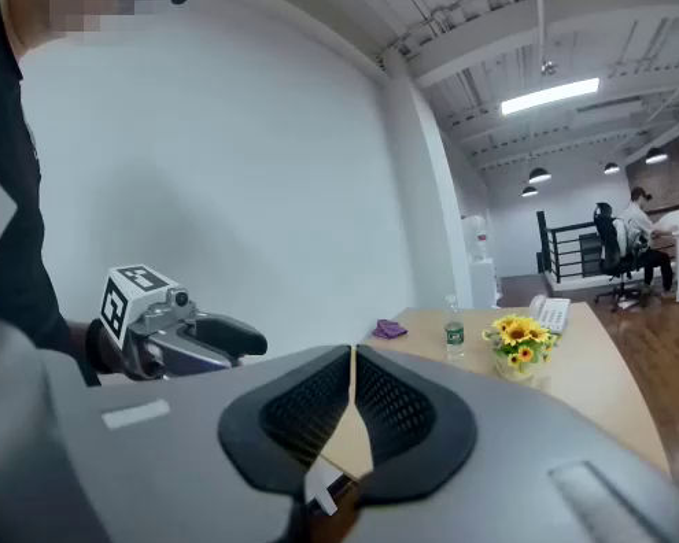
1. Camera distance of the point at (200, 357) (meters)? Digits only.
0.17
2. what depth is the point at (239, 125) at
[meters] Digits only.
0.62
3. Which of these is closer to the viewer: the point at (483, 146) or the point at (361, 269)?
point at (361, 269)
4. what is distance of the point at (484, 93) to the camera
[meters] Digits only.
1.78
